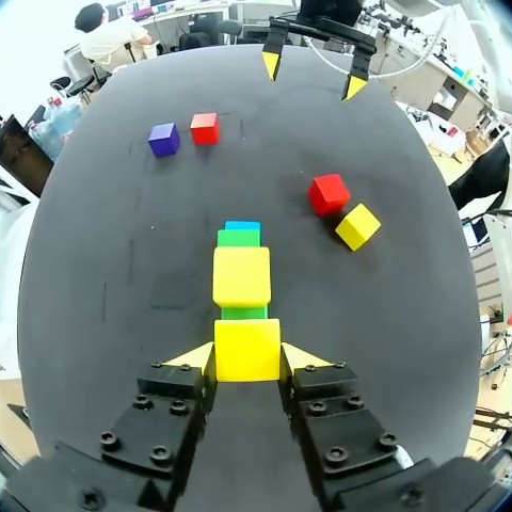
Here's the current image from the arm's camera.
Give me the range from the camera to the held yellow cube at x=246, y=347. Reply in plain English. The picture puts the held yellow cube at x=246, y=347 at a depth of 3.9 in.
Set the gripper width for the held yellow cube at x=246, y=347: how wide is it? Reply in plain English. Width-wise, the held yellow cube at x=246, y=347 comes in at 1.2 in.
